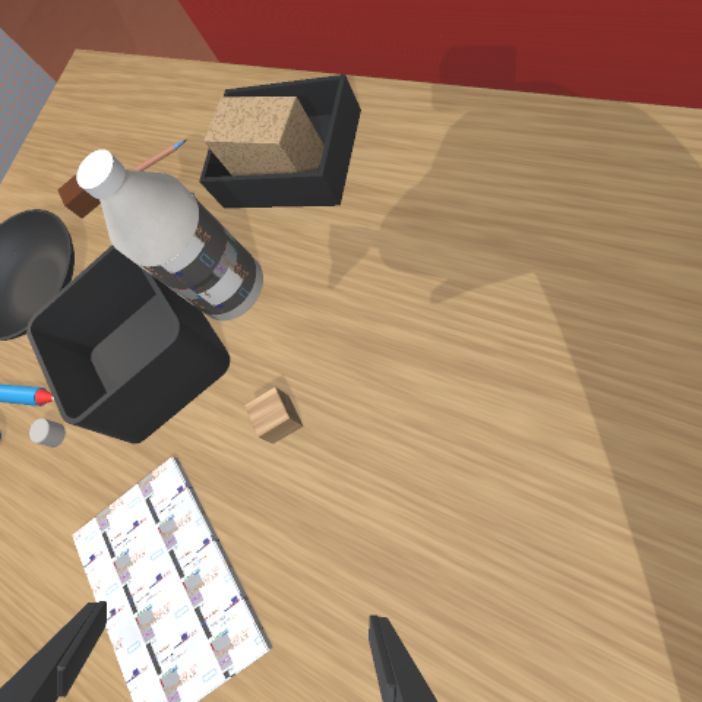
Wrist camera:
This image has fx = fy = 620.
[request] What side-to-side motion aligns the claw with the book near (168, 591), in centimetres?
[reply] The arm's lateral step to align the jaws with the book near (168, 591) is 8.4 centimetres left.
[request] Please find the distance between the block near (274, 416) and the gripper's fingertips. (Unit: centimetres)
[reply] The separation between the fingertips and the block near (274, 416) measures 33.3 centimetres.
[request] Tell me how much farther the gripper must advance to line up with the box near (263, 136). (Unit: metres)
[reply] Measured along the approach axis, the fingertips are short of the box near (263, 136) by 0.386 metres.
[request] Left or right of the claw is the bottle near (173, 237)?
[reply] From the hand's current position, the bottle near (173, 237) is to the left.
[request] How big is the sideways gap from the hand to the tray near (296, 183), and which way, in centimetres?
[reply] The side offset from the fingertips to the tray near (296, 183) works out to 1.6 centimetres right.
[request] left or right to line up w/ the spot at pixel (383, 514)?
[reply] With respect to the fingers, the spot at pixel (383, 514) is located on the right.
